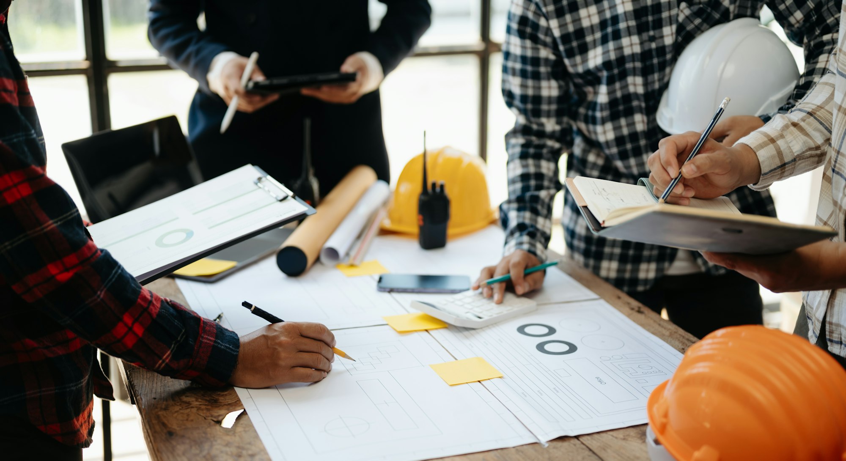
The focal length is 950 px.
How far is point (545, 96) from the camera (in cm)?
167.3
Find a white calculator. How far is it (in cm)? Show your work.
Location: (475, 308)
Opposite edges: (412, 307), (536, 307)
Span in the image = 536 − 412 = 124 px
Physical span ≈ 18.9 cm
Distance from the camera = focal length × physical span / span in the image = 950 × 18.9 / 124 = 144.8 cm
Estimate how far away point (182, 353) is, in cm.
117.8
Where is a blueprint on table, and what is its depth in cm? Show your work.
Location: (569, 367)
Opposite edges: (430, 333), (667, 377)
Span in the image = √((667 − 430)² + (377 − 333)²) = 241 px
Physical span ≈ 32.7 cm
Distance from the camera = focal length × physical span / span in the image = 950 × 32.7 / 241 = 128.9 cm
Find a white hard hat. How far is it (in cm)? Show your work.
Location: (728, 75)
Opposite edges: (659, 109), (786, 48)
Span in the image = √((786 − 659)² + (109 − 48)²) = 141 px
Physical span ≈ 21.6 cm
Distance from the camera = focal length × physical span / span in the image = 950 × 21.6 / 141 = 145.5 cm
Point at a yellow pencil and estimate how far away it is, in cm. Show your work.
Location: (280, 320)
Opposite edges: (241, 303), (355, 360)
Span in the image = √((355 − 241)² + (360 − 303)²) = 127 px
Physical span ≈ 17.2 cm
Distance from the camera = focal length × physical span / span in the image = 950 × 17.2 / 127 = 128.7 cm
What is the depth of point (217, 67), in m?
1.85
